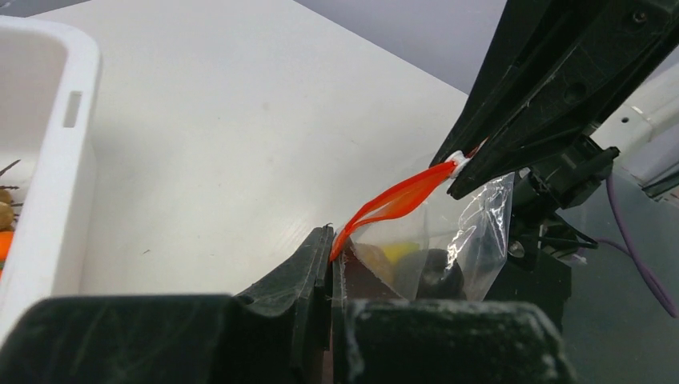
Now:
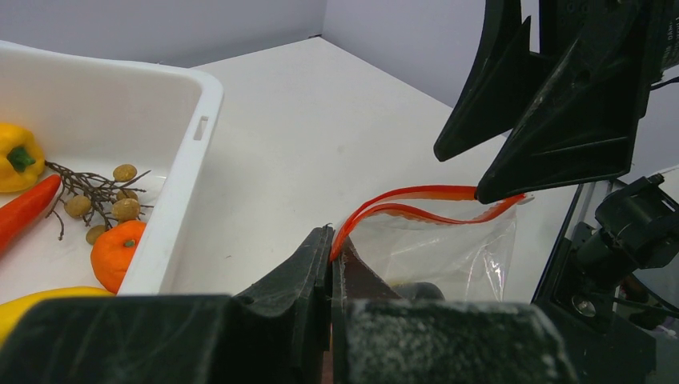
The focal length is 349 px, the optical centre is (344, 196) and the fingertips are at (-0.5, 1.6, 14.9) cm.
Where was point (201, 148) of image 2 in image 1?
[76, 137]
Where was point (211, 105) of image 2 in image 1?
[85, 74]
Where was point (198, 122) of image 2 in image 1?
[68, 101]
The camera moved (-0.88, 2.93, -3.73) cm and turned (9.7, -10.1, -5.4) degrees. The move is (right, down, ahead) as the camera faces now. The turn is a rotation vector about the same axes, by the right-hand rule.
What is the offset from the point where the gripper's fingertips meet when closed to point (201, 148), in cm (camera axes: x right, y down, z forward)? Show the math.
In image 1: (76, 137)
Lens distortion: small
Without the rotation = (76, 137) rotated by (-9.7, 10.1, 5.4) degrees = (170, 181)
Parallax in y = 181 - 148 = 33 px
Pixels from centre = 181 - 196 = -15 px
Depth = (focal length * move down - pixels from centre * move ahead) / parallax = (349 * 2.93 - (-15) * (-3.73)) / 33 = (1022.57 - 55.95) / 33 = 966.62 / 33 = 29.3 cm
Right of the camera = (x - centre x) * depth / focal length = (201 - 344) * 29.3 / 349 = -12.0 cm
Down from the camera = (y - centre y) * depth / focal length = (148 - 196) * 29.3 / 349 = -4.0 cm
From the fingertips = (right, down, depth) - fingertips = (-12.0, -4.0, 29.3) - (-0.5, 1.6, 14.9) = (-11.5, -5.6, 14.4) cm
If I closed now, would that point be between the fingertips? no
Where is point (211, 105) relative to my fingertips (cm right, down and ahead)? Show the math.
In image 1: (85, 74)
Lens distortion: small, but the point shifts too little to triangulate reliably
Estimated depth: about 34.1 cm
Right of the camera: about -13.1 cm
Down from the camera: about -9.0 cm
From the fingertips = (right, down, depth) - fingertips = (-13.1, -9.0, 34.1) - (-0.5, 1.6, 14.9) = (-12.6, -10.6, 19.2) cm
If I closed now, would that point be between the fingertips? no
